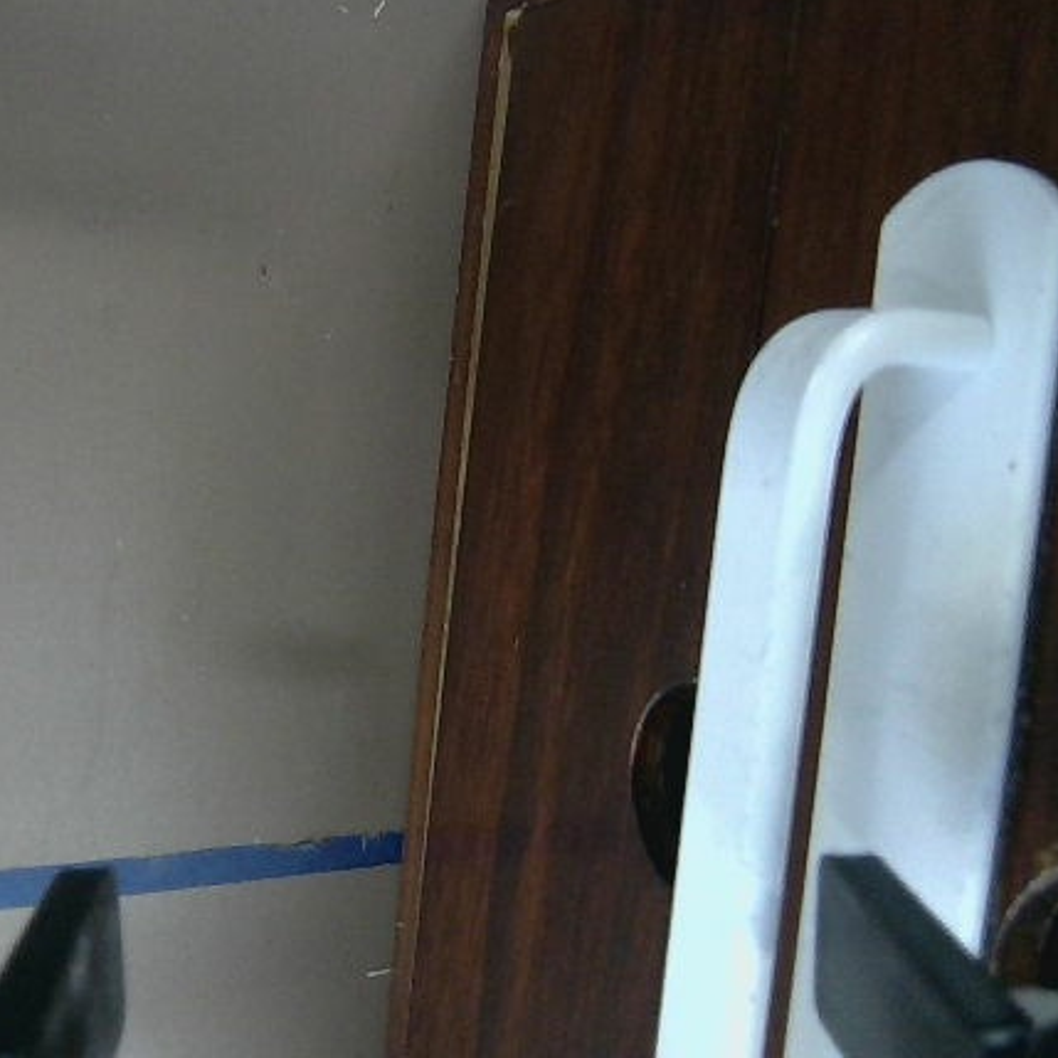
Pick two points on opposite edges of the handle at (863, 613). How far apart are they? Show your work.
Actual size ≈ 4.0 cm
Opposite edges: (709, 594), (1020, 634)
Size in pixels = √((1020 − 709)² + (634 − 594)²) = 314 px
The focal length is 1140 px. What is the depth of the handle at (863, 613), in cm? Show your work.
Depth = focal length × actual size ÷ size in pixels = 1140 × 4.0 ÷ 314 = 14.5 cm
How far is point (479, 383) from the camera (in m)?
0.29
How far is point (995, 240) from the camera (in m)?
0.15
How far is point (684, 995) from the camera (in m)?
0.15
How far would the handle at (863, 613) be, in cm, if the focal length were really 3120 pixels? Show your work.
Depth = focal length × actual size ÷ size in pixels = 3120 × 4.0 ÷ 314 = 39.7 cm
